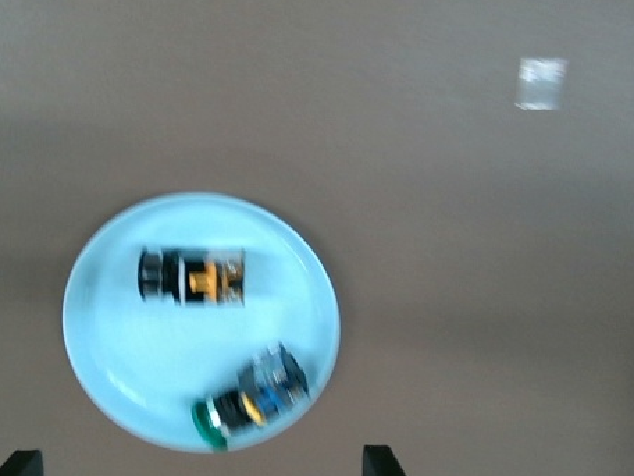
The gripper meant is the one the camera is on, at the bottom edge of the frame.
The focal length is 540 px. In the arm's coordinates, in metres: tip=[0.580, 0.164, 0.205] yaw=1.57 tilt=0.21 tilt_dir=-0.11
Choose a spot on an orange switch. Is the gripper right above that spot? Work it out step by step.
Orange switch: at (192, 277)
Spot straight below the gripper: (230, 265)
Gap right in the image ≈ -0.023 m
Gap up in the image ≈ -0.004 m
Image right, in the arm's axes = (cos(yaw), sin(yaw)) = (cos(1.57), sin(1.57)) = (0.001, 1.000)
Image up, in the arm's axes = (-sin(yaw), cos(yaw)) = (-1.000, 0.001)
Move = gap right × image right + gap up × image up = -0.023 × (0.001, 1.000) + (-0.004) × (-1.000, 0.001) = (0.004, -0.023) m
New position = tip + move = (0.580, 0.164) + (0.004, -0.023) = (0.584, 0.141) m
Distance to move = √(0.004² + (-0.023)²) = 0.023 m
Lined up (within 0.02 m)? 0.023 ≥ 0.02, so no
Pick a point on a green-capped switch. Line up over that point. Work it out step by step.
Green-capped switch: at (250, 401)
Spot straight below the gripper: (230, 265)
Gap right in the image ≈ 0.012 m
Gap up in the image ≈ -0.092 m
Image right, in the arm's axes = (cos(yaw), sin(yaw)) = (cos(1.57), sin(1.57)) = (0.001, 1.000)
Image up, in the arm's axes = (-sin(yaw), cos(yaw)) = (-1.000, 0.001)
Move = gap right × image right + gap up × image up = 0.012 × (0.001, 1.000) + (-0.092) × (-1.000, 0.001) = (0.092, 0.012) m
New position = tip + move = (0.580, 0.164) + (0.092, 0.012) = (0.672, 0.176) m
Distance to move = √(0.092² + 0.012²) = 0.093 m
Lined up already (within 0.02 m)? 0.093 ≥ 0.02, so no
